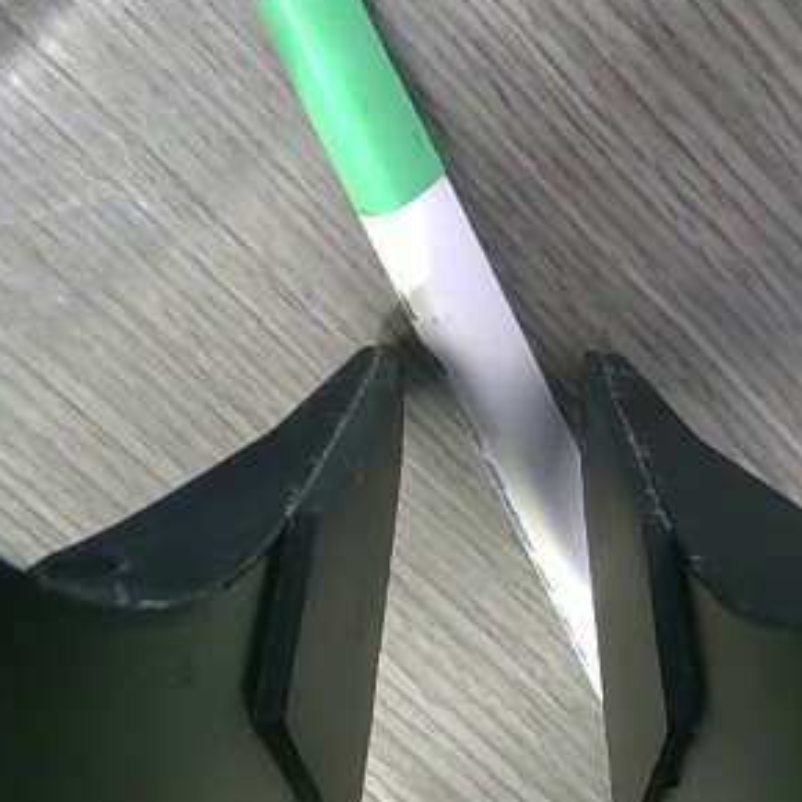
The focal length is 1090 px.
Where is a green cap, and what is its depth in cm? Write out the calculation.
Location: (363, 114)
Edge pixels: (308, 110), (395, 68)
Size in the image = sqrt((395 - 308)**2 + (110 - 68)**2) = 97 px
Actual size ~ 1.2 cm
Distance from the camera = focal length * actual size / size in the image = 1090 * 1.2 / 97 = 13.5 cm
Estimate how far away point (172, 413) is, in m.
0.16
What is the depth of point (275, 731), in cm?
7.2
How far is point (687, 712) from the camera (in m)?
0.06
